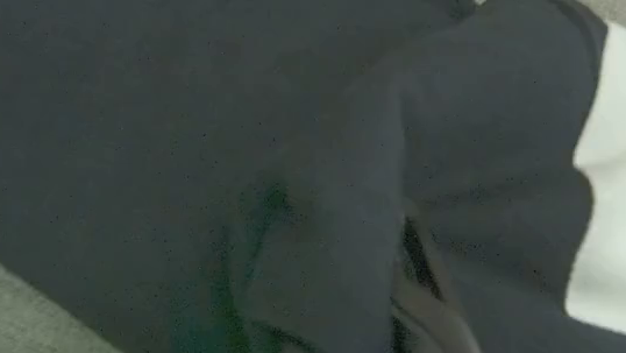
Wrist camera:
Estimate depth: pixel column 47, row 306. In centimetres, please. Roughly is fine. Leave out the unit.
12

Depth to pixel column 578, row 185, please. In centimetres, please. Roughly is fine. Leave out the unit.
15

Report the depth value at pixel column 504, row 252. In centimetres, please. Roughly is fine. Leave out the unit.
14

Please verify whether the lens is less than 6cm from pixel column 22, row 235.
no

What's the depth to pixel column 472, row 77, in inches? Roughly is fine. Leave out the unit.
5

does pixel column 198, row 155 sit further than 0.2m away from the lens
no

